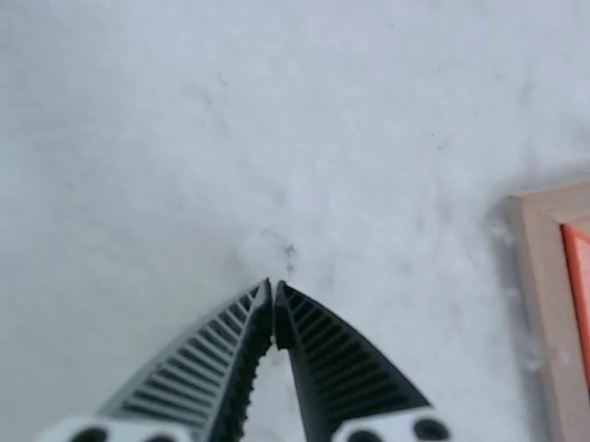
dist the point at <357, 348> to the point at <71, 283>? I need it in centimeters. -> about 10.0 centimeters
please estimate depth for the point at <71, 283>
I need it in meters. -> about 0.142 meters
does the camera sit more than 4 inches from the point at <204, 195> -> yep
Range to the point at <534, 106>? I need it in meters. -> about 0.119 meters
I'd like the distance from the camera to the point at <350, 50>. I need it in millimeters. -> about 122 millimeters
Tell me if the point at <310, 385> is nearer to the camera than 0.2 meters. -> yep
